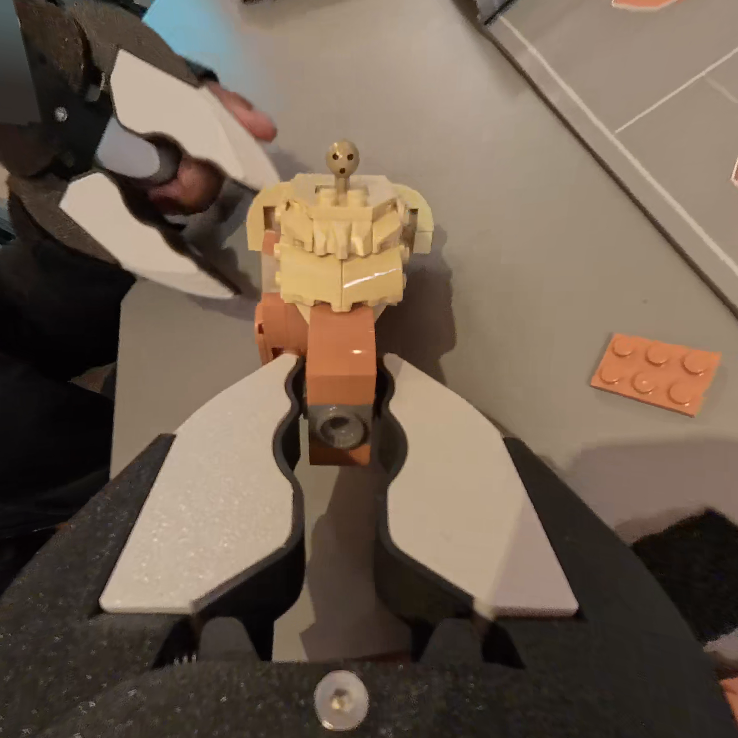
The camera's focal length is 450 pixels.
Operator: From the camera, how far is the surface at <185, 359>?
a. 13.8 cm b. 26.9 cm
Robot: b
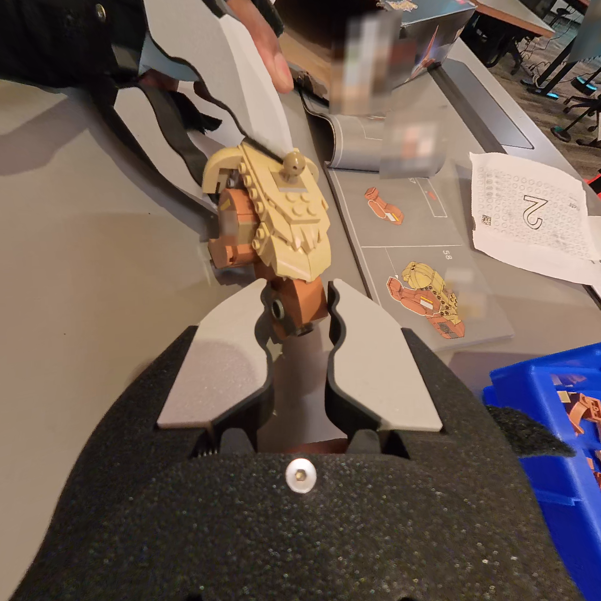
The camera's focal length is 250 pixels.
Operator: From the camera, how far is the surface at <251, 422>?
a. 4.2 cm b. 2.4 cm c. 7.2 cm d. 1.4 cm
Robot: c
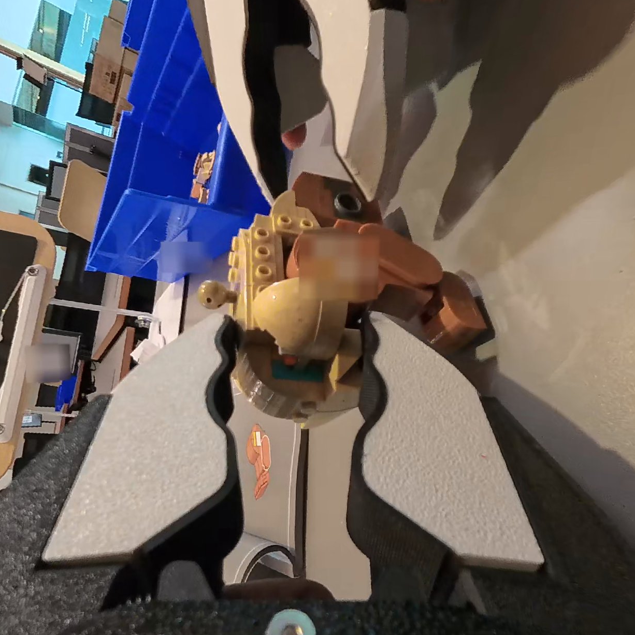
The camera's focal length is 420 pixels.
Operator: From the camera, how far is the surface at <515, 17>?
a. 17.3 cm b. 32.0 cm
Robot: a
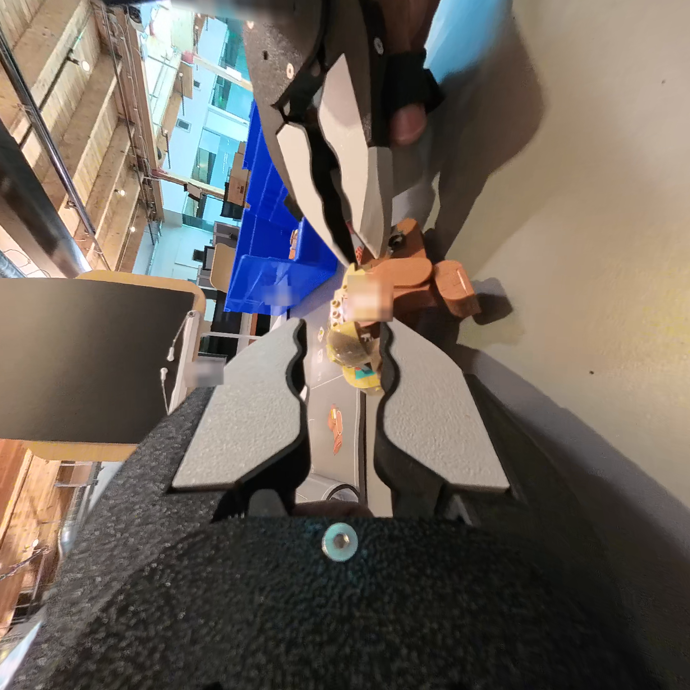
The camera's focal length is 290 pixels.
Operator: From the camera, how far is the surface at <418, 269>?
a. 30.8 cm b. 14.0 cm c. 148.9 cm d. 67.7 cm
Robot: b
